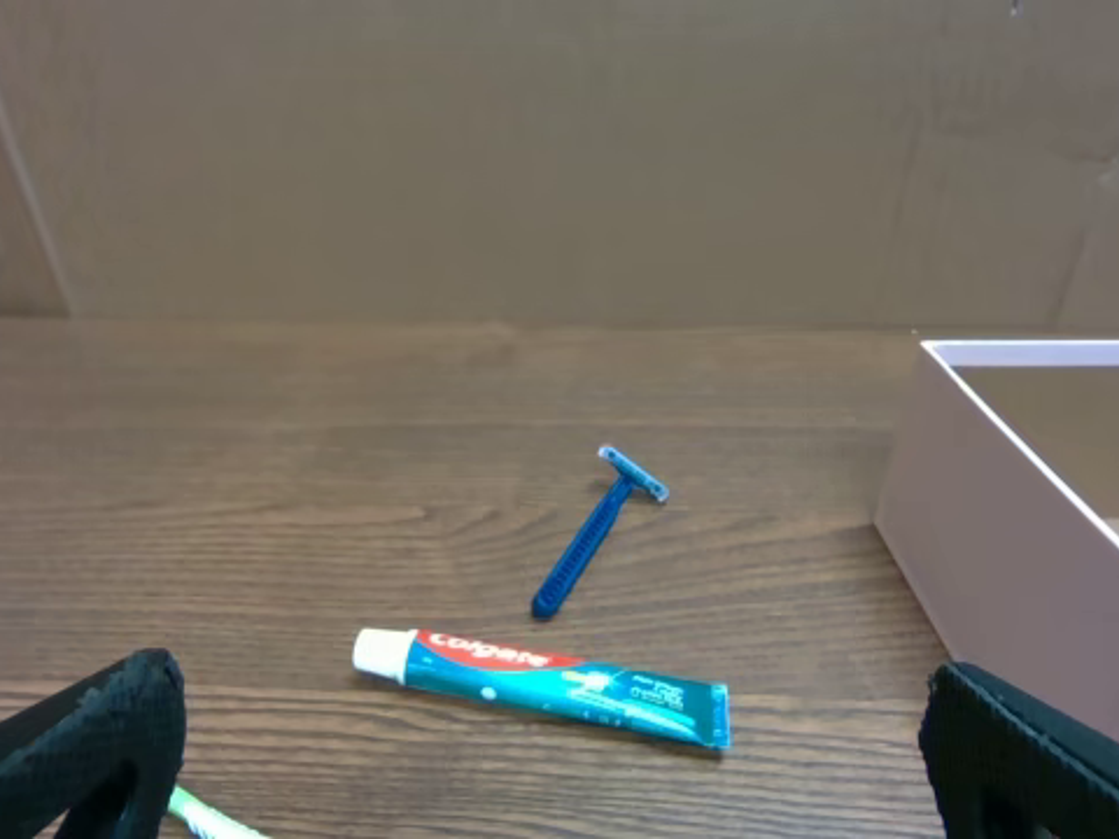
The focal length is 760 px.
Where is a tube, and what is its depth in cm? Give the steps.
Pixel: (663, 707)
Edge pixels: (356, 650), (727, 718)
Size in pixels = √((727 − 356)² + (718 − 650)²) = 377 px
Actual size ≈ 14.3 cm
Distance from the camera = focal length × actual size / size in pixels = 760 × 14.3 / 377 = 28.8 cm
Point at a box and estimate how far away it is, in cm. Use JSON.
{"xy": [1087, 520], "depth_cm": 22.8}
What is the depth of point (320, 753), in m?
0.27
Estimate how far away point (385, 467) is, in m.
0.44
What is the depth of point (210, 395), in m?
0.51
